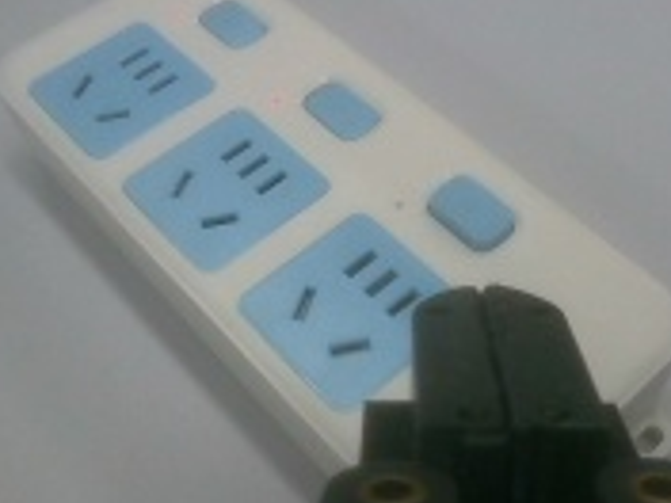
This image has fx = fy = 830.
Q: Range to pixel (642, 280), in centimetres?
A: I'd say 16.2cm.
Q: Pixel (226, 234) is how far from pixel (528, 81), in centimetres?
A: Just about 10.6cm.
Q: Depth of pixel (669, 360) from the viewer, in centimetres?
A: It's about 15.2cm away.
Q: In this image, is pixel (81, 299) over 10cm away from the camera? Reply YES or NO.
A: YES
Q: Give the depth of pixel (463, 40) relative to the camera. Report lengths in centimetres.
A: Estimated at 24.6cm.
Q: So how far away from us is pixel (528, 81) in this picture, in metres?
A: I'd estimate 0.235m.
